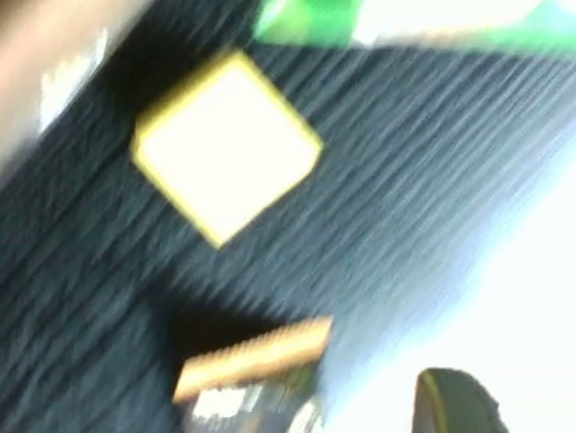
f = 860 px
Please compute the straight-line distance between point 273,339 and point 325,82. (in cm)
about 8.4 centimeters
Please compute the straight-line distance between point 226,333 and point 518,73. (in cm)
about 12.2 centimeters
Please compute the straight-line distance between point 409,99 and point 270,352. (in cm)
about 9.2 centimeters
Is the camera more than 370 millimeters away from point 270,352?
no
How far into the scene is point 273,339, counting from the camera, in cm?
about 28.1 centimeters
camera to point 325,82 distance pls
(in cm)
about 26.5 centimeters
